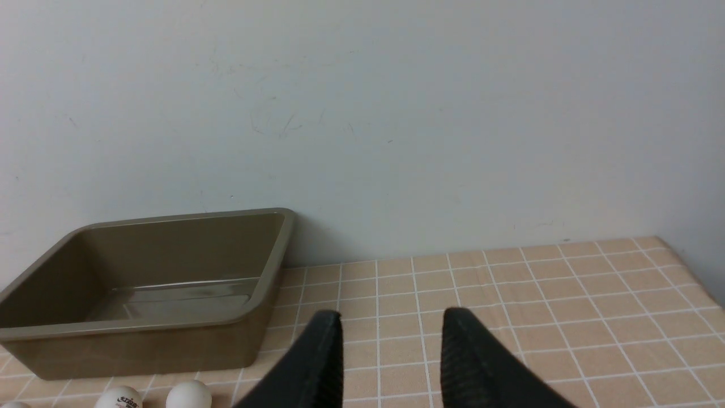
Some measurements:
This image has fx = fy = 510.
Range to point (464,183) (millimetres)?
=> 650
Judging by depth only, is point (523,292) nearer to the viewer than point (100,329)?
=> No.
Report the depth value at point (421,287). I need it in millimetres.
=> 636
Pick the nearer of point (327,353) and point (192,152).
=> point (327,353)
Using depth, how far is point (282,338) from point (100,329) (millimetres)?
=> 183
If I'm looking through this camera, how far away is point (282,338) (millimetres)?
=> 580
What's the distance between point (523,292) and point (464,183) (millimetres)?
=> 151
